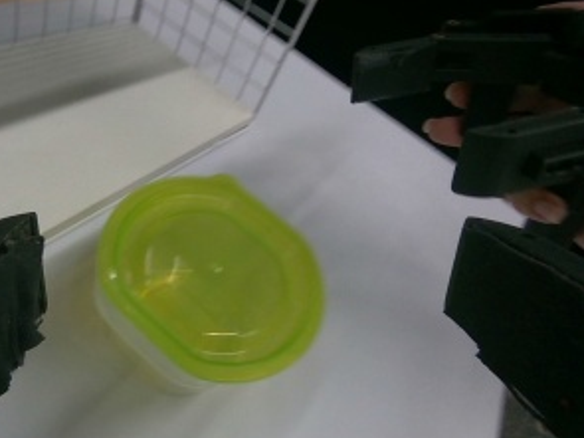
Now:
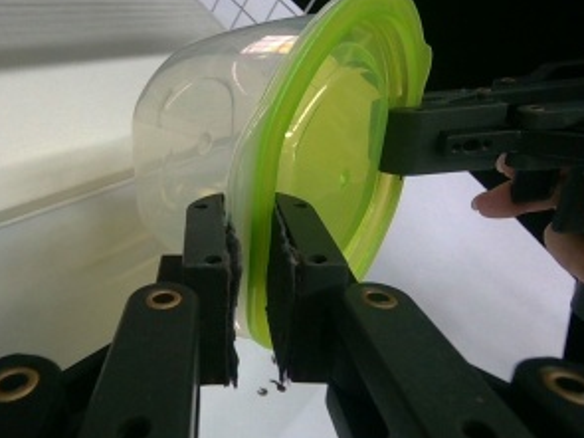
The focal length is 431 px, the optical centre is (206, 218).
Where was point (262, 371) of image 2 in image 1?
hidden
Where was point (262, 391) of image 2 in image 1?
hidden
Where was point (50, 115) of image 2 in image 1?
[29, 166]
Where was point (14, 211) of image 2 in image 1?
hidden
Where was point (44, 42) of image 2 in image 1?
[11, 101]
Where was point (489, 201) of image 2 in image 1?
moved
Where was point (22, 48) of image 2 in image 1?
out of view
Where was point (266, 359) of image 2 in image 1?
hidden
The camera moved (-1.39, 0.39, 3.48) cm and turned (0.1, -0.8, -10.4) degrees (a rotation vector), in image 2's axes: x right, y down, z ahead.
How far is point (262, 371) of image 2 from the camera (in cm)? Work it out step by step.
Same point in image 1: hidden, so can't triangulate
Depth ≈ 20.5 cm
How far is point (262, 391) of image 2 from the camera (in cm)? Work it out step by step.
Same point in image 1: hidden, so can't triangulate
Depth ≈ 19.9 cm
